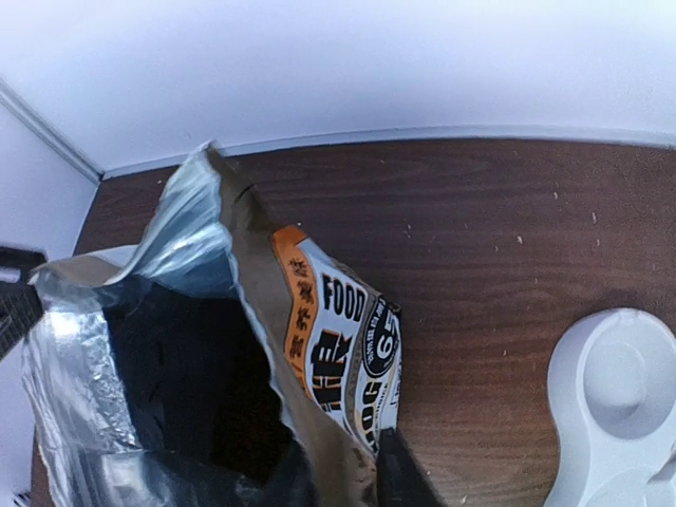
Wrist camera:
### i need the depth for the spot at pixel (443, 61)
~0.399 metres

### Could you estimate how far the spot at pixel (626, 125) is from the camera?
~0.414 metres

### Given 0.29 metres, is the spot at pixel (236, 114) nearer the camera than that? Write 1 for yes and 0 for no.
0

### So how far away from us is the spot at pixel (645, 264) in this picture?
~0.338 metres

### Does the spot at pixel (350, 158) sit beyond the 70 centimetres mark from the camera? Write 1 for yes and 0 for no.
0

